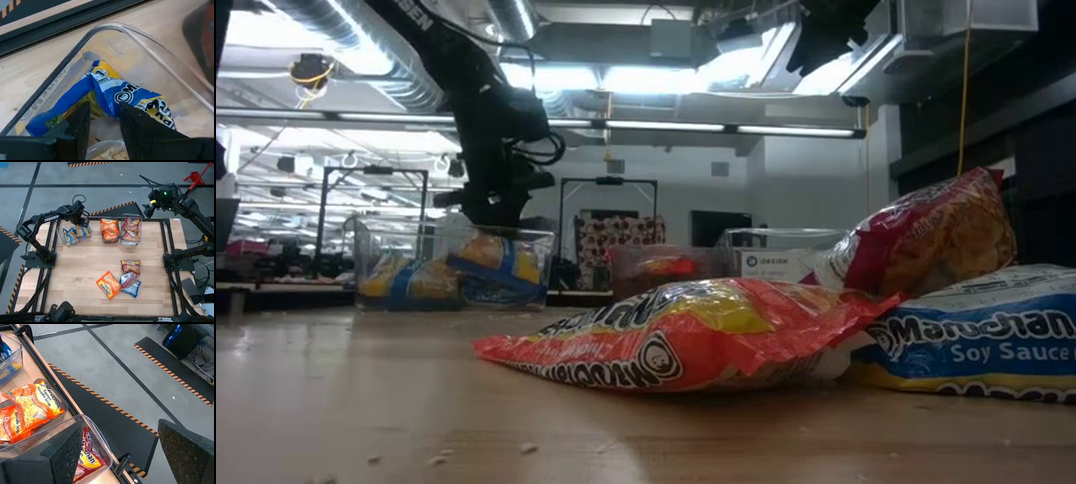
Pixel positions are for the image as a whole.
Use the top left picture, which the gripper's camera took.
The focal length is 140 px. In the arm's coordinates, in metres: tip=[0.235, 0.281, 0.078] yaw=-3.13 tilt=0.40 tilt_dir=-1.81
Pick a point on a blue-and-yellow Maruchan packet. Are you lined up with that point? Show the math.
Blue-and-yellow Maruchan packet: pixel (125, 95)
Spot straight below the gripper: (103, 106)
Gap right in the picture ~ 0.017 m
Gap up in the picture ~ 0.009 m
Picture right, in the arm's axes = (cos(yaw), sin(yaw)) = (cos(-3.13), sin(-3.13)) = (-1.000, -0.012)
Picture up, in the arm's axes = (-sin(yaw), cos(yaw)) = (0.012, -1.000)
Move = gap right * picture right + gap up * picture up = 0.017 * (-1.000, -0.012) + 0.009 * (0.012, -1.000) = (-0.017, -0.009) m
Goal = tip + move = (0.235, 0.281) + (-0.017, -0.009) = (0.218, 0.272) m
Distance to move = sqrt((-0.017)**2 + (-0.009)**2) = 0.019 m
Lined up (within 0.02 m)? 0.019 < 0.02, so yes
